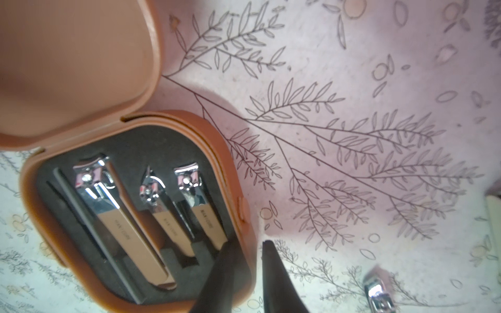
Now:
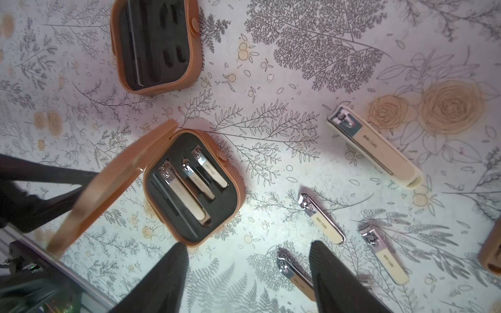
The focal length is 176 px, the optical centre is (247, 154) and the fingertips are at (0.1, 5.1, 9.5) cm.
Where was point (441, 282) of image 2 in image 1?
out of view
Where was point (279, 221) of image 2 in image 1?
[315, 296]
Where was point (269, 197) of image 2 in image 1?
[317, 265]
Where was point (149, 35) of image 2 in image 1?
out of view
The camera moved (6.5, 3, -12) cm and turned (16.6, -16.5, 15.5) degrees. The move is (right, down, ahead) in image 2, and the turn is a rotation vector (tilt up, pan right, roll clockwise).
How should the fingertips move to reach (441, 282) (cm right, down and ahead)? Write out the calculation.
Match in image 1: out of view, so can't triangulate
Depth by eye ≈ 15.1 cm
Right of the camera ≈ 16.7 cm
Down from the camera ≈ 10.3 cm
Offset = (right, down, depth) - fingertips = (16.7, 10.3, 15.1) - (0.1, 5.1, 9.5) = (16.6, 5.2, 5.6) cm
Is that point where the fingertips would close? no
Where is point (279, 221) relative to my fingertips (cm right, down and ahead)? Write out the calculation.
Match in image 1: (315, 296)
Lens distortion: small
With the camera's turn undone = (315, 296) rotated by (-16.6, 16.5, -15.5) degrees = (509, 422)
Shift in x = 509 - 279 = 230 px
Pixels from centre = 509 - 247 = 262 px
Depth = (focal length × move right - pixels from centre × move ahead) / shift = (176 × 6.5 - 262 × (-12)) / 230 = (1144 - (-3144)) / 230 = 4288 / 230 = 18.6 cm
Right of the camera ≈ 3.4 cm
Down from the camera ≈ 6.6 cm
Offset = (right, down, depth) - fingertips = (3.4, 6.6, 18.6) - (0.1, 5.1, 9.5) = (3.3, 1.5, 9.1) cm
Is that point where the fingertips would close? no
